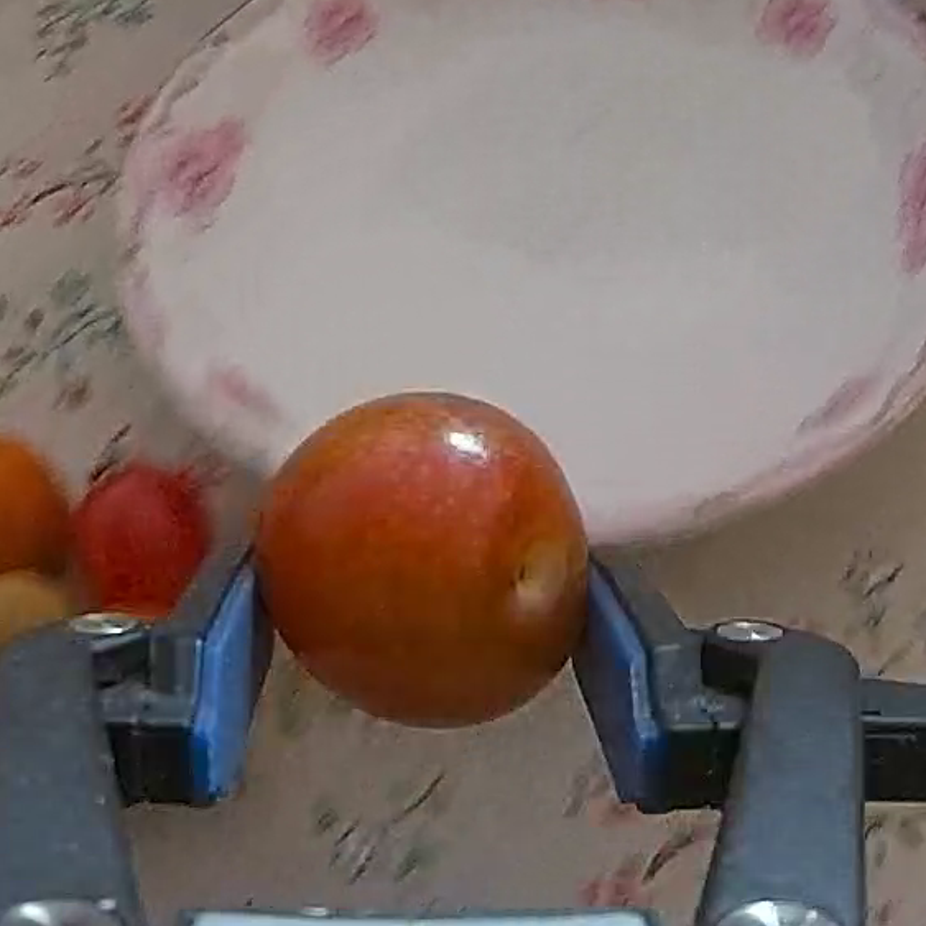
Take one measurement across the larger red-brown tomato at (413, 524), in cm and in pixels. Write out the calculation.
Actual span: about 3.7 cm
Opposite edges: (382, 398), (464, 725)
Span in pixels = sqrt((464 - 382)^2 + (725 - 398)^2) = 337 px
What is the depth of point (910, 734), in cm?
8.7
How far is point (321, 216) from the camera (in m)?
0.275
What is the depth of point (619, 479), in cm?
21.5
